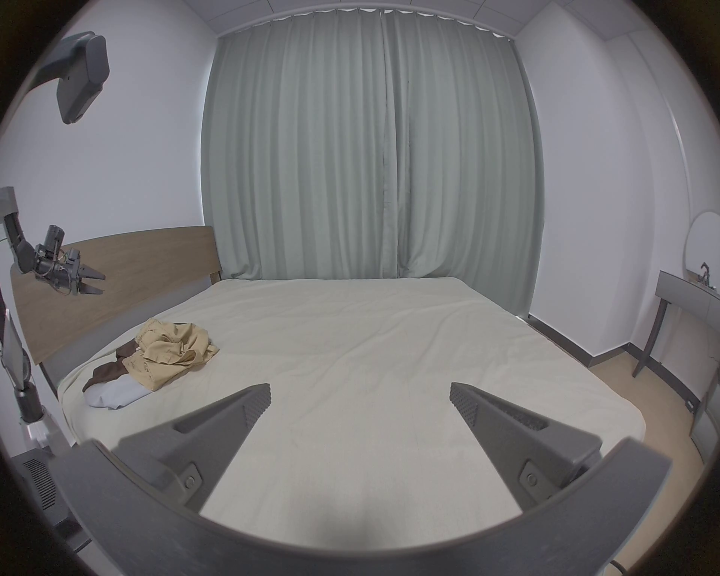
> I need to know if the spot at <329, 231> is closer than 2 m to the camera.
Yep
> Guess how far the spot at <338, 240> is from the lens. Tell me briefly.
About 1.42 m.
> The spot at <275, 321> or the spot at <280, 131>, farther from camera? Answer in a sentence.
That's the spot at <280, 131>.
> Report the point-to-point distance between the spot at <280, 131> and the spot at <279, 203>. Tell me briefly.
Somewhere around 0.55 m.
